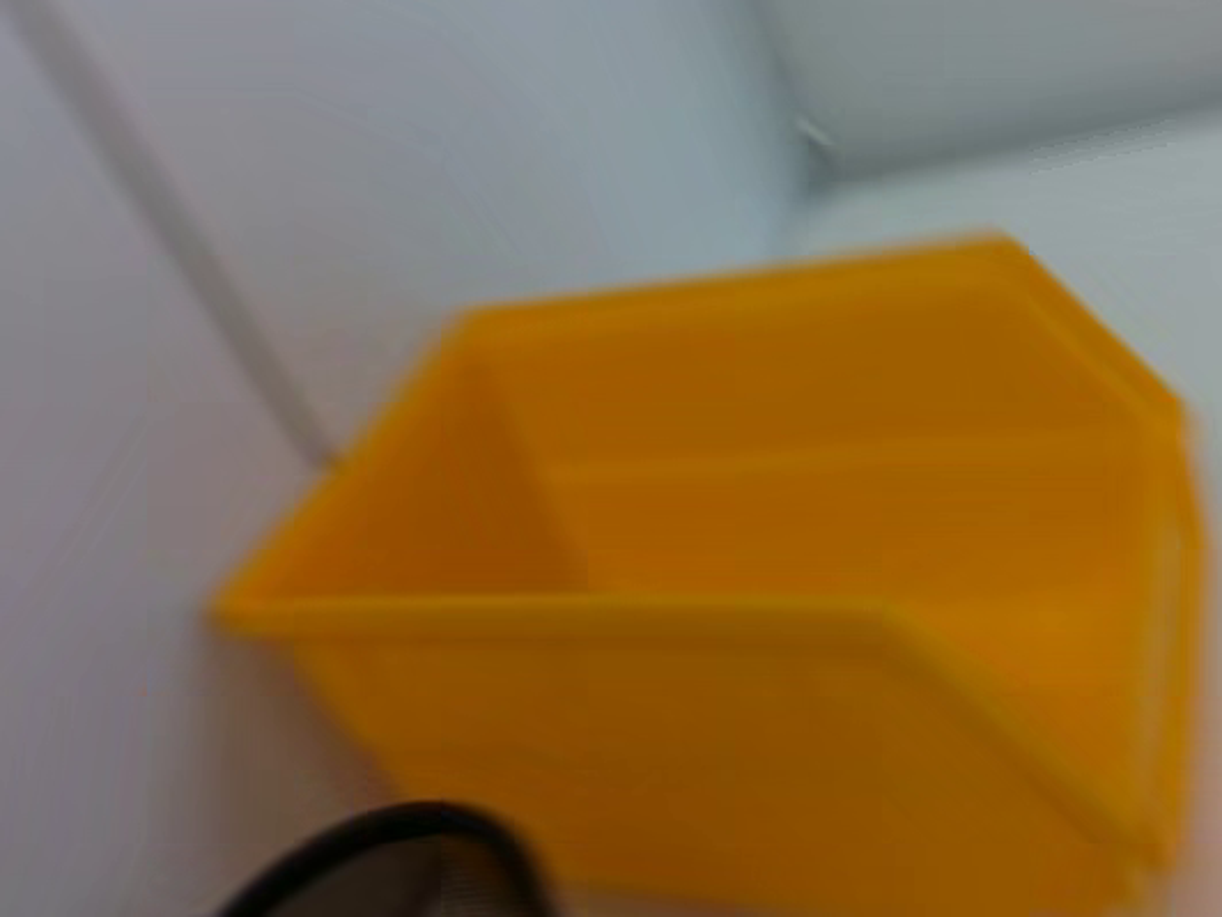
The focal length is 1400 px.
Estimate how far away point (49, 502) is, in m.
0.322
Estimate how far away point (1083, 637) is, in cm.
40.7
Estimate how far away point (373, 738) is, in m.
0.380
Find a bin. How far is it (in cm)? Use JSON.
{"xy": [763, 658], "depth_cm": 29.4}
